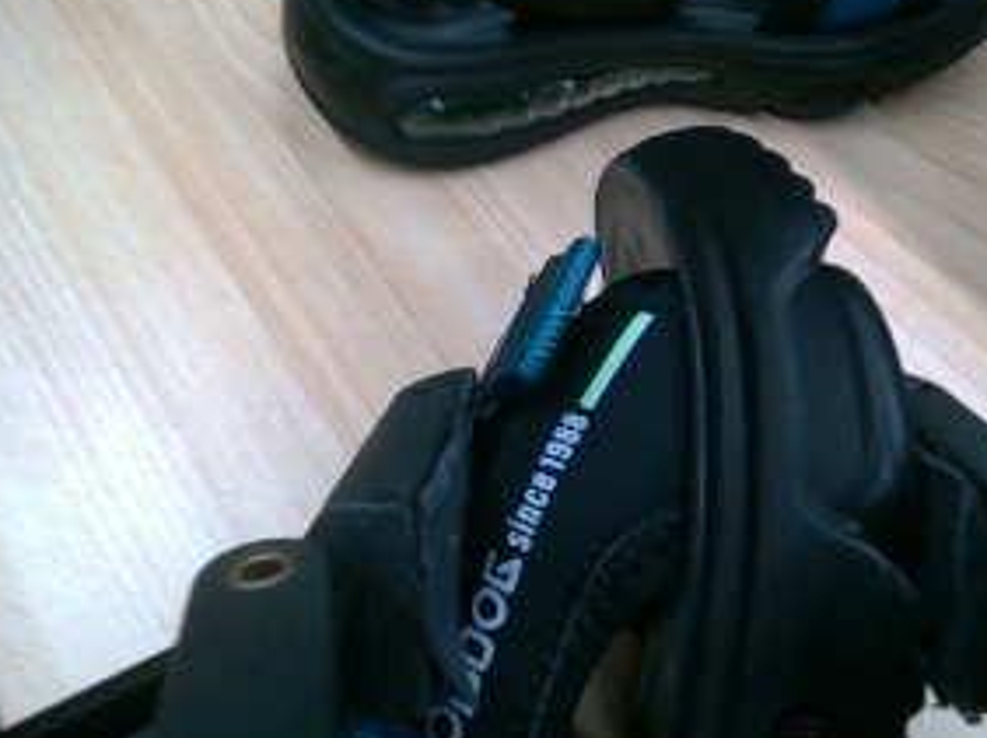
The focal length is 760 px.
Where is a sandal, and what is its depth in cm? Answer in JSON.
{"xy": [460, 57], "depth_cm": 16.8}
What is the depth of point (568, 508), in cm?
7.6
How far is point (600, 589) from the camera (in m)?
0.074
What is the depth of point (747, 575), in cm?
7.1
